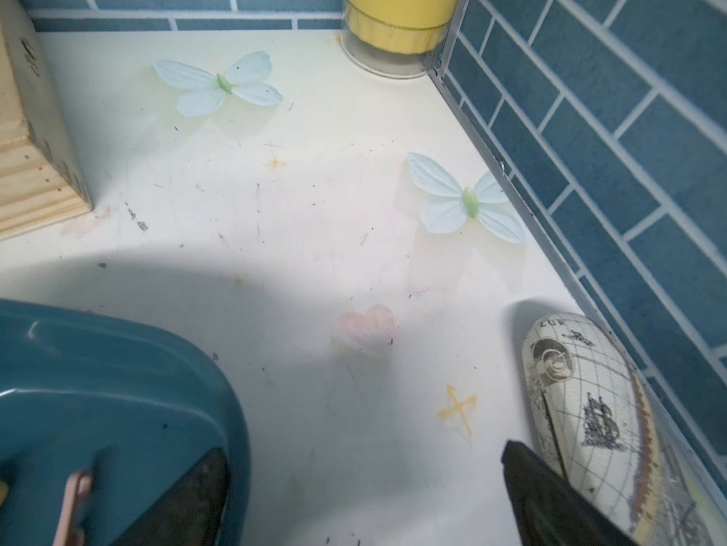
(1) Between the spot at pixel (x=108, y=246) and the spot at pixel (x=182, y=482), what's closest to the camera?
Solution: spot at pixel (x=182, y=482)
(2) Am I right that the spot at pixel (x=594, y=241) is closer to the camera than the spot at pixel (x=376, y=314), or not? Reply YES or NO.
Solution: NO.
(3) Find which of the spot at pixel (x=55, y=102) and the spot at pixel (x=40, y=204) lies farther from the camera.
Solution: spot at pixel (x=55, y=102)
